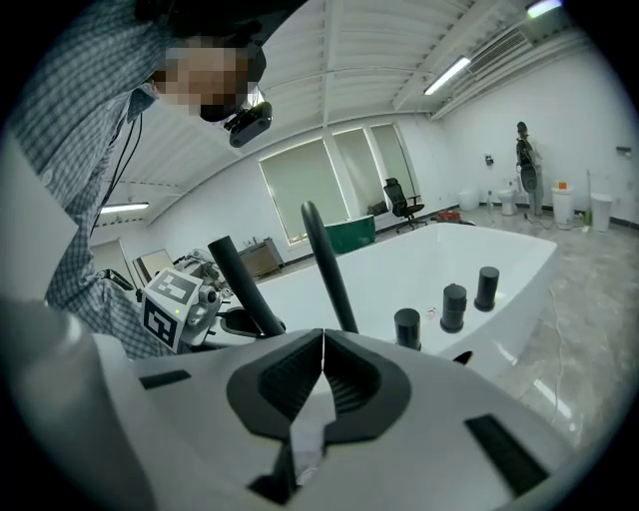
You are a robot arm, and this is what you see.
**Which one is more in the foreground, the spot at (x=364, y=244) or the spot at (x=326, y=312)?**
The spot at (x=326, y=312)

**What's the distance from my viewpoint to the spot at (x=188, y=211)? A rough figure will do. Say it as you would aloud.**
Ten feet

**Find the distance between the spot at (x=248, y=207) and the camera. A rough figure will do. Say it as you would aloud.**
Eleven feet

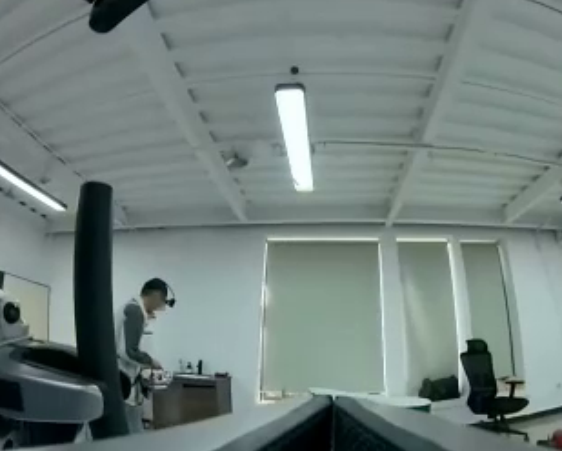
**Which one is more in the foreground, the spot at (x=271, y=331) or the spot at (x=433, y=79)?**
The spot at (x=433, y=79)

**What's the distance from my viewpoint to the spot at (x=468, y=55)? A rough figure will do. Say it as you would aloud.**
Four feet

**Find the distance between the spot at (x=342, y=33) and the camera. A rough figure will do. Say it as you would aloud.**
Five feet

